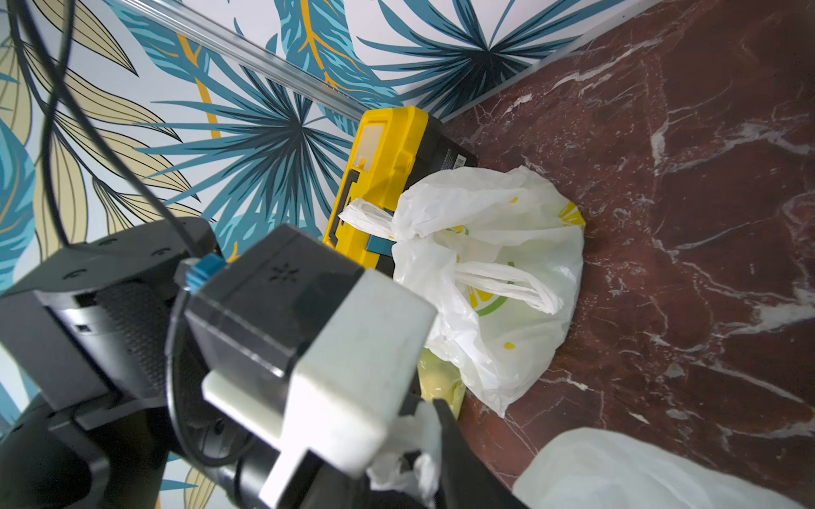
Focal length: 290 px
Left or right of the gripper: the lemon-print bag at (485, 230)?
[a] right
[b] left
a
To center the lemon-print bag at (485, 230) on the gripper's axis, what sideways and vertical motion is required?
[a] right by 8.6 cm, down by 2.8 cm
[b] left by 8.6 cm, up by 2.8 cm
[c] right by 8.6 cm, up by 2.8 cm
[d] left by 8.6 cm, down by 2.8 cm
a
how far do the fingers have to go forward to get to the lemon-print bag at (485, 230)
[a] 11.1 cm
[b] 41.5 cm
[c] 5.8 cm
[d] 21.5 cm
d
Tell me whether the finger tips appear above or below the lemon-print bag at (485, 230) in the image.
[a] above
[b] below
b
